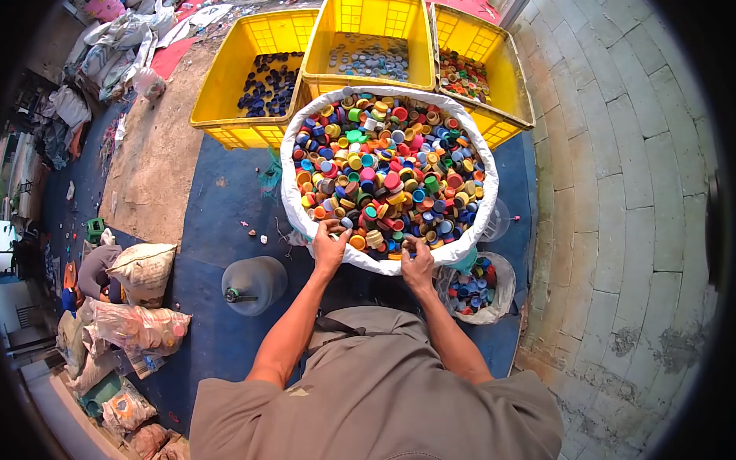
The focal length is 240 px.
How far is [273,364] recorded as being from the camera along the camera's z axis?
0.340 meters

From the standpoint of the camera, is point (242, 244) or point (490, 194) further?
point (242, 244)

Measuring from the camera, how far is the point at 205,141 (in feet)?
4.420

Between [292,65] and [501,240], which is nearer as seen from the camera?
[292,65]

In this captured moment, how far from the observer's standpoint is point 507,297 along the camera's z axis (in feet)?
3.448

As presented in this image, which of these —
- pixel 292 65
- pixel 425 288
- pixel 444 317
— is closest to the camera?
pixel 444 317

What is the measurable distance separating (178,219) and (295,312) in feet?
5.043

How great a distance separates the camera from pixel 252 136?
2.687 ft

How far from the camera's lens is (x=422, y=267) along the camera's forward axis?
1.645ft

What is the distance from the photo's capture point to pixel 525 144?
1.559 meters

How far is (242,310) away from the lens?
0.986 m

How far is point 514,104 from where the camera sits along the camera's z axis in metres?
0.820

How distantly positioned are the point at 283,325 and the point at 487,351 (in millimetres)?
1583

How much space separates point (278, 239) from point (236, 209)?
353mm

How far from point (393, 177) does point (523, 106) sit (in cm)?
72.9

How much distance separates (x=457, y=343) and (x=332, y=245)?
327mm

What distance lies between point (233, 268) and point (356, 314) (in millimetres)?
809

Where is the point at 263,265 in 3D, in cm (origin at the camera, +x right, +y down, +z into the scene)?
(-49.7, 17.1, 107.1)

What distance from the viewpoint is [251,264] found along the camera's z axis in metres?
1.039

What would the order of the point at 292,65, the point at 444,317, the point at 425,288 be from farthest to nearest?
the point at 292,65
the point at 425,288
the point at 444,317

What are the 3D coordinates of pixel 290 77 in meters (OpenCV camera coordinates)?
(-0.367, -0.743, 0.955)

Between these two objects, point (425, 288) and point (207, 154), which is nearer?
point (425, 288)

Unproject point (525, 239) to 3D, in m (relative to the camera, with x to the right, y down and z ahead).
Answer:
(1.139, 0.064, 1.476)
